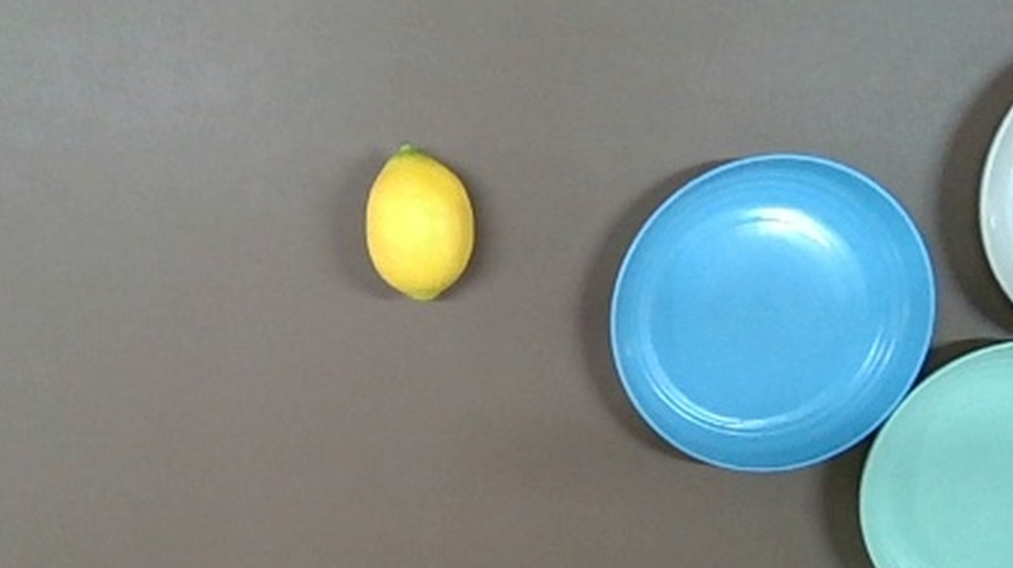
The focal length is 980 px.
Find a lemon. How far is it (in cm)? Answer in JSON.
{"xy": [423, 224], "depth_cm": 56.4}
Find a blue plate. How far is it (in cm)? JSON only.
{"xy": [772, 310], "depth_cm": 61.4}
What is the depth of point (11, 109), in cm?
61.6
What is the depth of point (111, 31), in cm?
60.4
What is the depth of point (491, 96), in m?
0.603
